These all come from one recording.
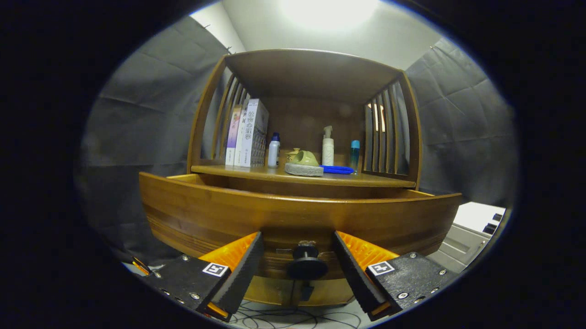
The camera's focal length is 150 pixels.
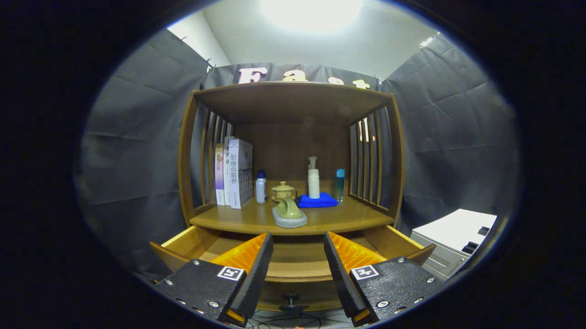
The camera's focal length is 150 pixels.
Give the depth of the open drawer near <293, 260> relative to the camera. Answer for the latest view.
31.9 cm

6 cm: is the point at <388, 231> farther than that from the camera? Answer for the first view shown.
yes

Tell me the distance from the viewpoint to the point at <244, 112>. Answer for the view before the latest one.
43.9 cm

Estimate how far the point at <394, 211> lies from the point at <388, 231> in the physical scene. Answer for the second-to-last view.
3.2 cm

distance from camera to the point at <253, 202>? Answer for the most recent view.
54.1 cm

